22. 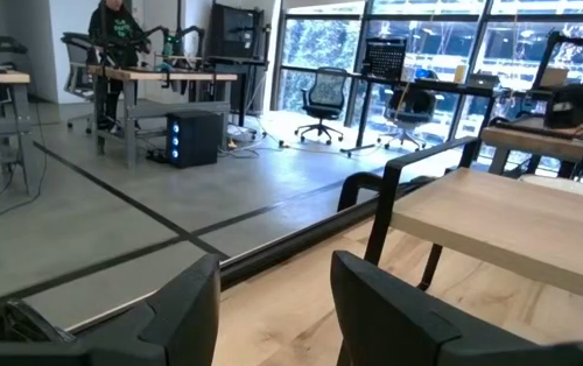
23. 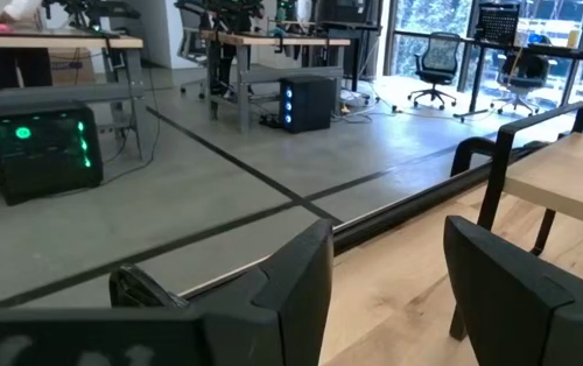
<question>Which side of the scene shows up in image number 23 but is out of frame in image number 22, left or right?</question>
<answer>Left.</answer>
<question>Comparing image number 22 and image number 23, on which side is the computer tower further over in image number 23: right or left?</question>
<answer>Right.</answer>
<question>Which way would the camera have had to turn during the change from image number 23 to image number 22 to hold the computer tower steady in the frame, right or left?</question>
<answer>Left.</answer>
